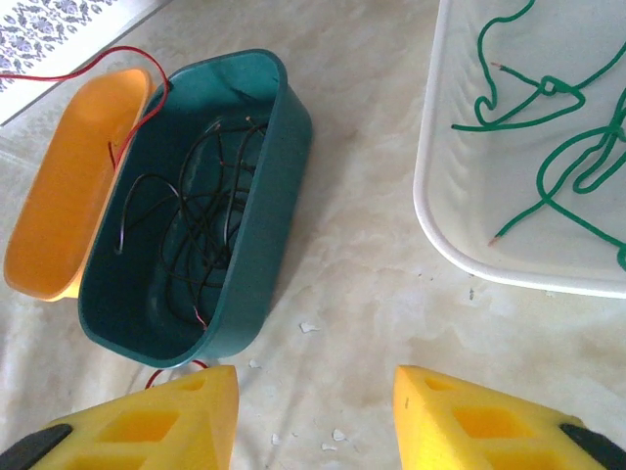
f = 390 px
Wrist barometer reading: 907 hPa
Check: the teal bin seen at (289,137) nearer than 10 cm to camera?
No

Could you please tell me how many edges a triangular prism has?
Nine edges

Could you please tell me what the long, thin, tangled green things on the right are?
Green wires

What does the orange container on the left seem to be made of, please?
It seems to be made of plastic.

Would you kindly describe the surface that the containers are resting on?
A beige, marbled-looking surface

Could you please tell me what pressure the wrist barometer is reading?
The wrist barometer is reading 907 hPa.

